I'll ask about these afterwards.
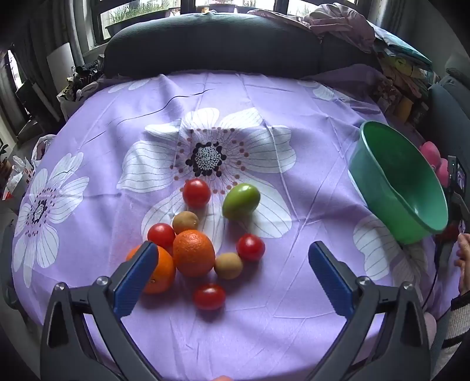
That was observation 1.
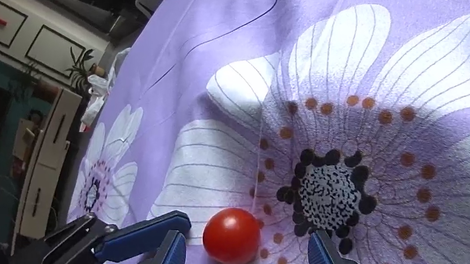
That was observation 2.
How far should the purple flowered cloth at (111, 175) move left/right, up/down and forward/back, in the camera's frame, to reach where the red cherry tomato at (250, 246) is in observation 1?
Right 175 mm, down 71 mm, back 38 mm.
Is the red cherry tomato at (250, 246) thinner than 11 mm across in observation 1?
No.
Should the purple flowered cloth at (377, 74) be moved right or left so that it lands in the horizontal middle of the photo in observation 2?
Left.
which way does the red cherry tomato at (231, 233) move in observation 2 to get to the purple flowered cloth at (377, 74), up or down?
Up.
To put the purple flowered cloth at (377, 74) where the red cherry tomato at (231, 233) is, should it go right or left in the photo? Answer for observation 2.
Left.
